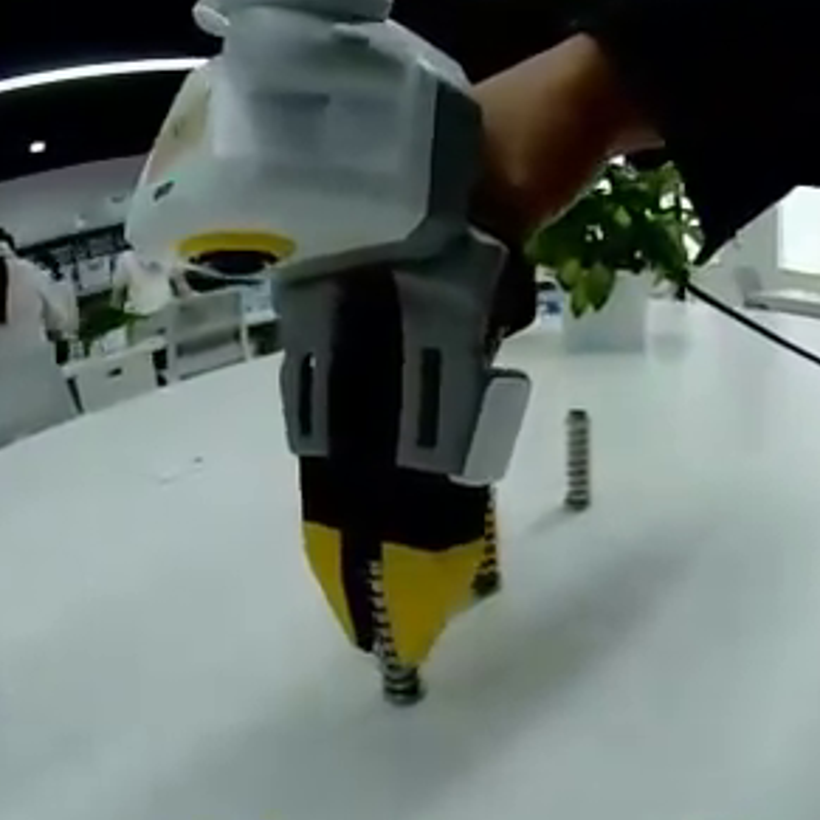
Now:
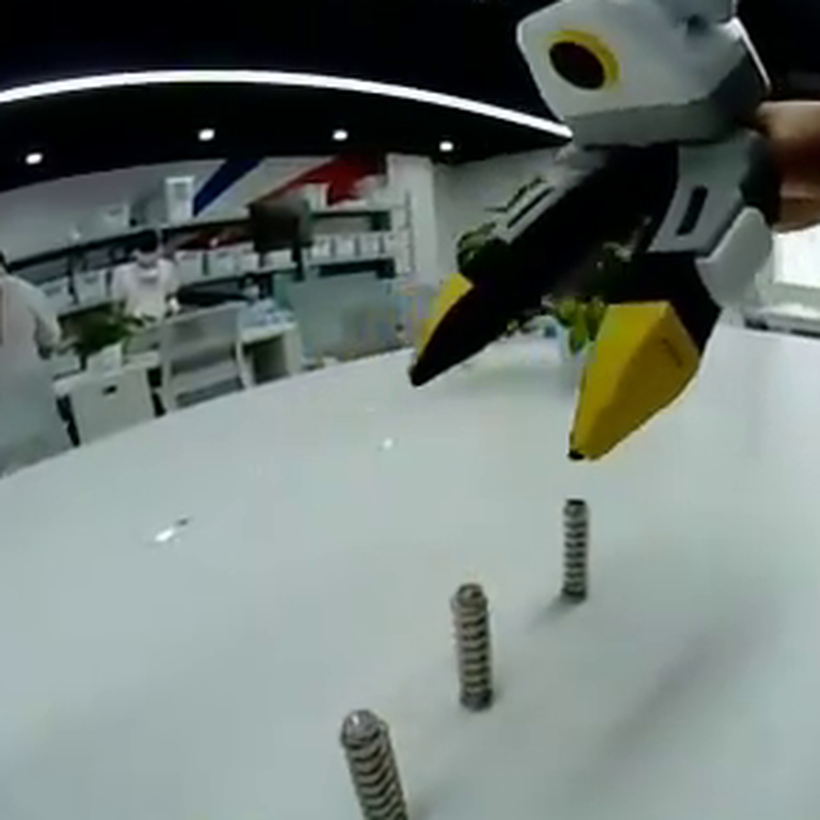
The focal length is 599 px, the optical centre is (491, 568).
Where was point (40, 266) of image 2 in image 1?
[44, 253]
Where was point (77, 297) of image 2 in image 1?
[81, 283]
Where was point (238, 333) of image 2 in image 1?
[241, 316]
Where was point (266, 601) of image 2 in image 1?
[276, 520]
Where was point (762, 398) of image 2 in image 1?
[761, 373]
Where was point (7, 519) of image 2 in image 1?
[16, 475]
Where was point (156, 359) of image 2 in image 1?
[161, 342]
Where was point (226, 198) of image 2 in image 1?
hidden
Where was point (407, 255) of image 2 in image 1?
hidden
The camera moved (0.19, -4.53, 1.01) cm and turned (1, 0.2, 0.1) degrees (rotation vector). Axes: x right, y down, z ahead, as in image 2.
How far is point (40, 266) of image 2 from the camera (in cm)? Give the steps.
Same point in image 1: (44, 253)
Lens distortion: too large to triangulate
Estimated depth: about 351.8 cm
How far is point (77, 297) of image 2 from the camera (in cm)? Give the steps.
Same point in image 1: (81, 283)
Lens distortion: too large to triangulate
Estimated depth: about 384.0 cm
